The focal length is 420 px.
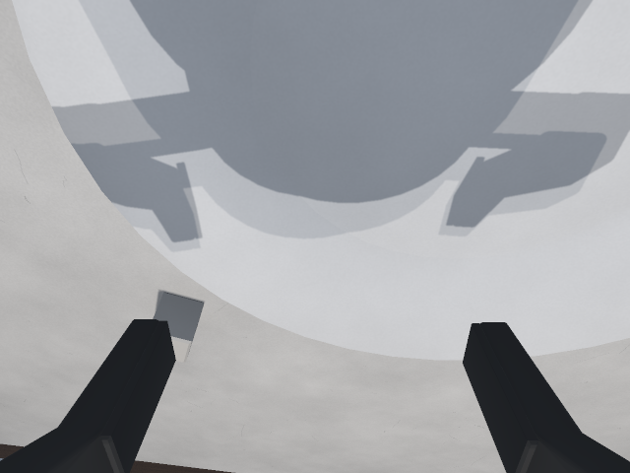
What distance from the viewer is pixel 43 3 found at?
8.0 cm

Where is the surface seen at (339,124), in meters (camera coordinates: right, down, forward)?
(0.006, -0.029, 0.108)

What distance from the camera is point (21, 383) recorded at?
0.256 meters

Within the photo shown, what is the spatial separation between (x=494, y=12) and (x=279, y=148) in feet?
0.194

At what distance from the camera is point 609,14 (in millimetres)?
85

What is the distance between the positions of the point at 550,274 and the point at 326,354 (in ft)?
0.349

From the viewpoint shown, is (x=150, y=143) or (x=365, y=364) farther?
(x=365, y=364)

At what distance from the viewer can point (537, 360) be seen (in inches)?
7.46

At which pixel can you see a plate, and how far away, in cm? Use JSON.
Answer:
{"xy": [364, 158], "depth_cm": 11.4}

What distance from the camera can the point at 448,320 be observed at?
0.151 metres

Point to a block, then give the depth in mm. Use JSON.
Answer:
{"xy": [180, 321], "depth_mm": 167}

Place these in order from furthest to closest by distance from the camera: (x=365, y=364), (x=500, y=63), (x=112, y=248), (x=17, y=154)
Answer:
(x=365, y=364)
(x=112, y=248)
(x=17, y=154)
(x=500, y=63)

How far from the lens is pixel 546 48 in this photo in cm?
9.0

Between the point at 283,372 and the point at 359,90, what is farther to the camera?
the point at 283,372

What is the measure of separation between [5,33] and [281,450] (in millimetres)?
297

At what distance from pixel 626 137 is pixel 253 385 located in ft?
0.662

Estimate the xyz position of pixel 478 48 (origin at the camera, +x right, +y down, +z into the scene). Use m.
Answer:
(0.036, -0.041, 0.092)

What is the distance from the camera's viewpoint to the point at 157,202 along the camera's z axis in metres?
0.117

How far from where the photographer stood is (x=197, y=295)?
0.174 metres
